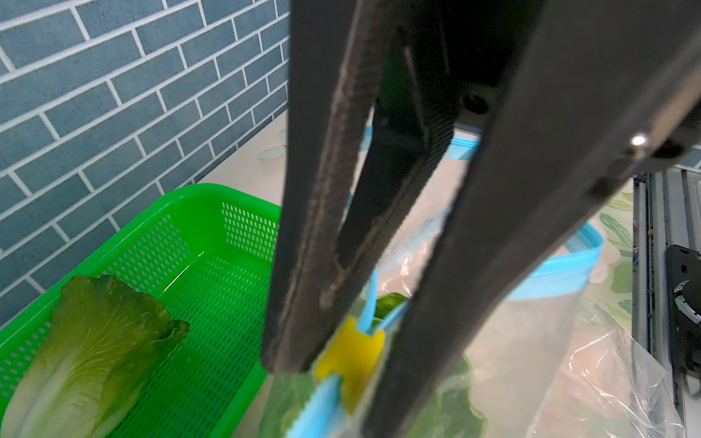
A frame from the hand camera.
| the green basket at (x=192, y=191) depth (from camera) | 476mm |
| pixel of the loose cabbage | (x=89, y=366) |
